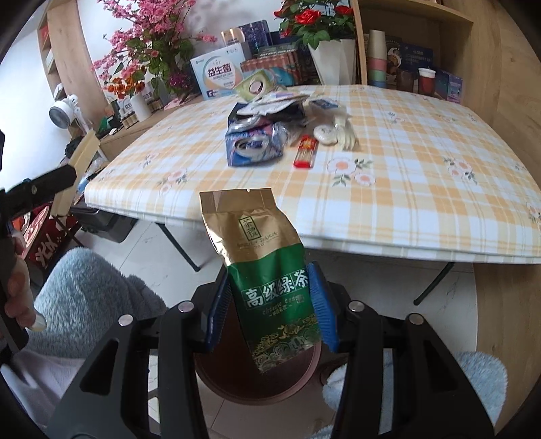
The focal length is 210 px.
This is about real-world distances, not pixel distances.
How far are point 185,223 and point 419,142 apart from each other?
1.301ft

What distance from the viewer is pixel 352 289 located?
620 millimetres

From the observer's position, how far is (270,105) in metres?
0.337

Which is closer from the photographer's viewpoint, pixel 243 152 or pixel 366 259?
pixel 243 152

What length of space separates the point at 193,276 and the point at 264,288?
2.492 feet

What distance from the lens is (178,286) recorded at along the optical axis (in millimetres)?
750

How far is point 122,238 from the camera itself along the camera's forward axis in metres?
1.008

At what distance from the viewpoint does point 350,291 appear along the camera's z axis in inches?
24.26

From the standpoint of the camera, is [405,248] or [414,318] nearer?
[414,318]

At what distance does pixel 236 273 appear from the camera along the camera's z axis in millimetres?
105

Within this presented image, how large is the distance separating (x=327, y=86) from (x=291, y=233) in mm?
645

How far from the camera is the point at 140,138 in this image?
2.001 ft

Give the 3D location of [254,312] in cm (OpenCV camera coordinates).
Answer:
(-0.9, 5.0, 10.2)

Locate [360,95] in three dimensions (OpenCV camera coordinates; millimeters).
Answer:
(245, -335, 465)

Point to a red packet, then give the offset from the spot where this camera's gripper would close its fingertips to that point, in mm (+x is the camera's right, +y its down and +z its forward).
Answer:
(306,152), offset (50, -128, 157)

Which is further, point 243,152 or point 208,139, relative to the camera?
point 208,139

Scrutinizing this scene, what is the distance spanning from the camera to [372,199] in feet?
0.687

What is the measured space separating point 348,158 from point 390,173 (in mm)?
64
